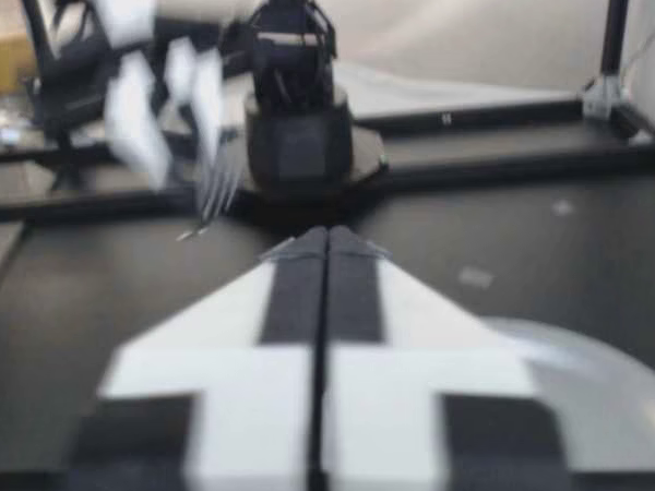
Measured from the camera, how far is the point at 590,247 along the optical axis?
2.140ft

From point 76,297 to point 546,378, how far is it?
0.419 metres

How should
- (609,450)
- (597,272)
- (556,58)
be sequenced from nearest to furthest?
(609,450), (597,272), (556,58)

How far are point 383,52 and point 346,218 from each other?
1.503 feet

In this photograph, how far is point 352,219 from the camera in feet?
2.422

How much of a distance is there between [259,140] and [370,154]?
133 mm

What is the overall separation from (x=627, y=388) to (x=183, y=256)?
0.421 metres

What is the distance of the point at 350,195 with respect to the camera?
770mm

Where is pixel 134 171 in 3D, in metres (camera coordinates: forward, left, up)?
(0.897, 0.249, 0.095)

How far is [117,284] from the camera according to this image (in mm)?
659

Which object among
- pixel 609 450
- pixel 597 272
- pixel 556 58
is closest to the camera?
pixel 609 450

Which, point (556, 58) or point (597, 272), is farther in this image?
point (556, 58)

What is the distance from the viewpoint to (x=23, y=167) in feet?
3.116

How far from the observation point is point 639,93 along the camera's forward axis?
0.876 meters

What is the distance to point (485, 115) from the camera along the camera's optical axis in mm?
940

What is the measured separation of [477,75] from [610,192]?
369 mm

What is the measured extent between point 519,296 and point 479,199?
0.619 feet

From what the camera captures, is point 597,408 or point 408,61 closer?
point 597,408

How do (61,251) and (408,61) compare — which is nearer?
(61,251)

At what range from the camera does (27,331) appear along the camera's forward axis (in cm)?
60.2

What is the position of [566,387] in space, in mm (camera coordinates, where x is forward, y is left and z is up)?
(489, -168, -100)

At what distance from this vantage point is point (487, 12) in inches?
39.27

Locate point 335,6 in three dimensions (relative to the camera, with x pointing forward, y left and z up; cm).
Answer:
(109.4, -1.3, 37.6)
